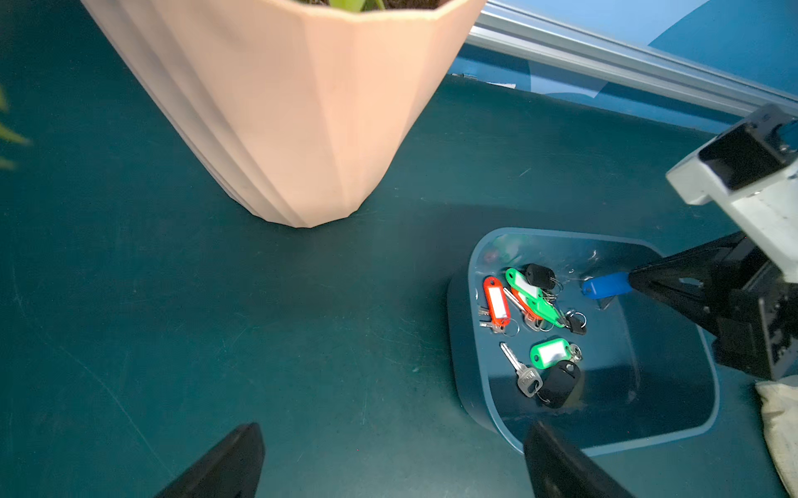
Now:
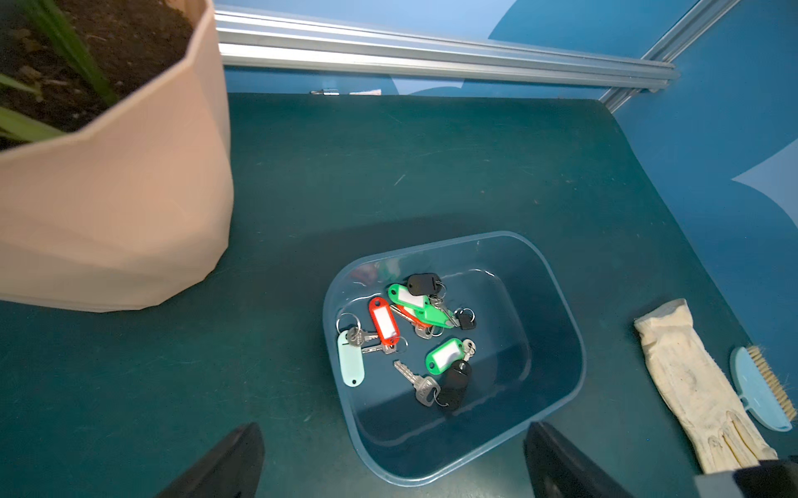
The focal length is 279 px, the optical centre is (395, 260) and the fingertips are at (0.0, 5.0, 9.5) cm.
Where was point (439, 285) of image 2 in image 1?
[553, 282]
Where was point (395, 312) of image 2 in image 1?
[507, 296]
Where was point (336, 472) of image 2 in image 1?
[435, 429]
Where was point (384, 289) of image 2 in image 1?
[501, 271]
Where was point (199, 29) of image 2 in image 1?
out of view
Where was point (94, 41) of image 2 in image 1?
out of view
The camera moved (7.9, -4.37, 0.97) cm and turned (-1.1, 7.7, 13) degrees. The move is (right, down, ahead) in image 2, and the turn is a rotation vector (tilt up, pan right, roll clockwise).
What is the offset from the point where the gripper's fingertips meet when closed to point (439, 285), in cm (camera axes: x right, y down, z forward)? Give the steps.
Same point in image 1: (553, 282)
Lens distortion: small
Corrected for the turn = (553, 282) rotated by (1.1, -7.7, -13) degrees = (507, 246)
Parallax in x = 507 - 439 = 68 px
Pixels from centre = 507 - 395 = 112 px
Depth = (focal length * move right - pixels from centre * move ahead) / parallax = (279 * 7.9 - 112 * 0.97) / 68 = (2204.1 - 108.64) / 68 = 2095.46 / 68 = 30.8 cm
Right of the camera ≈ 4.8 cm
Down from the camera ≈ 2.5 cm
Offset = (right, down, depth) - fingertips = (4.8, 2.5, 30.8) - (0.0, 5.0, 9.5) = (4.8, -2.5, 21.3) cm
Between the fingers? no
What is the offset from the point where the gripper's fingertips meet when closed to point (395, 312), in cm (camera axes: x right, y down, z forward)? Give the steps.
Same point in image 1: (507, 296)
Lens distortion: small
Corrected for the turn = (507, 296) rotated by (1.1, -7.7, -13) degrees = (470, 268)
Parallax in x = 470 - 395 = 75 px
Pixels from centre = 470 - 395 = 75 px
Depth = (focal length * move right - pixels from centre * move ahead) / parallax = (279 * 7.9 - 75 * 0.97) / 75 = (2204.1 - 72.75) / 75 = 2131.35 / 75 = 28.4 cm
Right of the camera ≈ 0.0 cm
Down from the camera ≈ 4.9 cm
Offset = (right, down, depth) - fingertips = (0.0, 4.9, 28.4) - (0.0, 5.0, 9.5) = (0.0, -0.1, 18.9) cm
Between the fingers? no
